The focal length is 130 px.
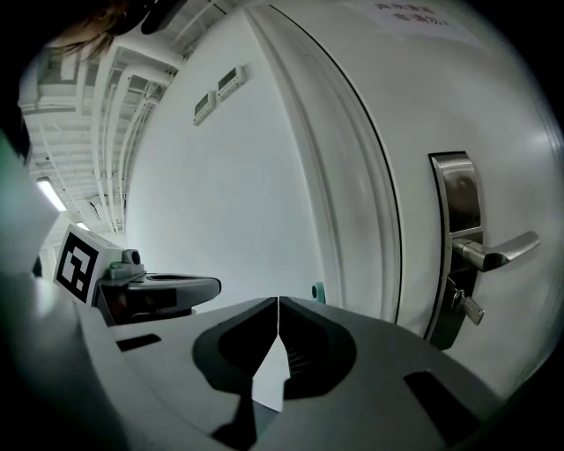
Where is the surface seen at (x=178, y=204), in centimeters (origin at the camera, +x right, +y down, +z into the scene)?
(-35.3, -7.6, 38.9)

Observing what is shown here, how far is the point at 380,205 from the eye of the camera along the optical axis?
14.9 cm

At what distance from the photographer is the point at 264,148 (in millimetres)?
215

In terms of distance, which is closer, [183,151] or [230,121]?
[230,121]

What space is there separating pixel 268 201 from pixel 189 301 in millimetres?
182

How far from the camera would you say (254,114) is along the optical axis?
21.5 centimetres

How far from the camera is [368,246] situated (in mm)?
154

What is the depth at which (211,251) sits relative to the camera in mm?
323

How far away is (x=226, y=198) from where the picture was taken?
0.27 meters

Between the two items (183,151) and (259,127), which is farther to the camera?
(183,151)

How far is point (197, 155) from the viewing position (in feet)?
1.01

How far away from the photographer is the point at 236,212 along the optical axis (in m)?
0.26

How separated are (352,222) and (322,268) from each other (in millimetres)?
71

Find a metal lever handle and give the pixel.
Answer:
(493, 251)

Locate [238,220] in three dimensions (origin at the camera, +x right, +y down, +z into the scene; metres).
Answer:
(-0.087, -0.013, 0.263)

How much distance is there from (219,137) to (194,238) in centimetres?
28.6

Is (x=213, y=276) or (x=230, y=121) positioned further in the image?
(x=213, y=276)

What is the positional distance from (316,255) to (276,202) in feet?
0.35
